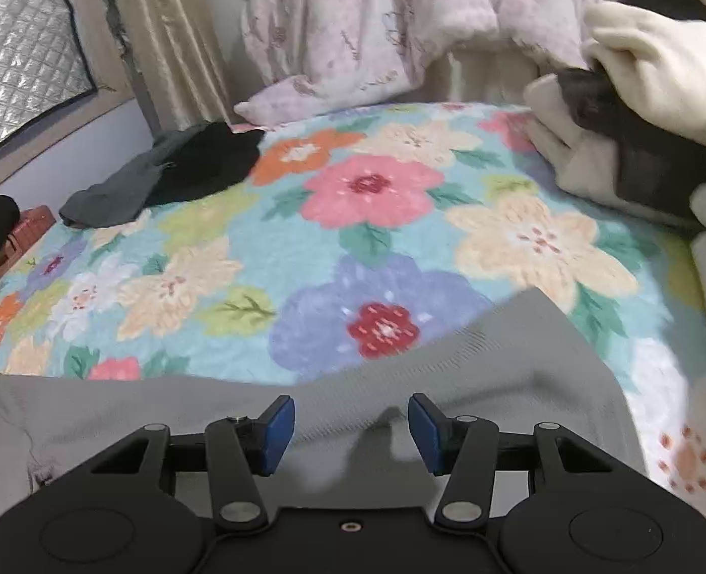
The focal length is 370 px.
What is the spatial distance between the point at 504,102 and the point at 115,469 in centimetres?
92.5

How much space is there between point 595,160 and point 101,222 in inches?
27.47

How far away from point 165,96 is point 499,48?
972 mm

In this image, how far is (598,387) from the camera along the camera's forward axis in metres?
0.175

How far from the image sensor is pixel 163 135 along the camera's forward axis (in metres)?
0.801

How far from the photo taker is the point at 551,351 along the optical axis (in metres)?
0.192

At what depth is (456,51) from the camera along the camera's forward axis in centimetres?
74.5

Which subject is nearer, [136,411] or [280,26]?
[136,411]

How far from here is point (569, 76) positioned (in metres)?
0.327

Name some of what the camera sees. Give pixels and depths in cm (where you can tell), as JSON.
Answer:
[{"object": "floral bedspread", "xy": [367, 251], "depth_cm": 31.5}, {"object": "pink-patterned white duvet", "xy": [367, 34], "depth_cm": 60.7}, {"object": "silver quilted foil panel", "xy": [9, 64]}, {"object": "pale lilac wall", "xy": [54, 155], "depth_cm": 85.0}]

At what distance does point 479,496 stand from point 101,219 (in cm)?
67.4

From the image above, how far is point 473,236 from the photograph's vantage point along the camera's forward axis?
30.9cm

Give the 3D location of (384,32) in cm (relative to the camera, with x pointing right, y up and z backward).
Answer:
(6.2, 49.7, -60.6)

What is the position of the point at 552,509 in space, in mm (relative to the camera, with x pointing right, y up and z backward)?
(34, -37, -48)

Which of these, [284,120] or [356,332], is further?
[284,120]

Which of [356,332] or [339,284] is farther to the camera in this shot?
[339,284]

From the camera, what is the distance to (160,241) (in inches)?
16.70

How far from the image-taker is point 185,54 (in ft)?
3.232
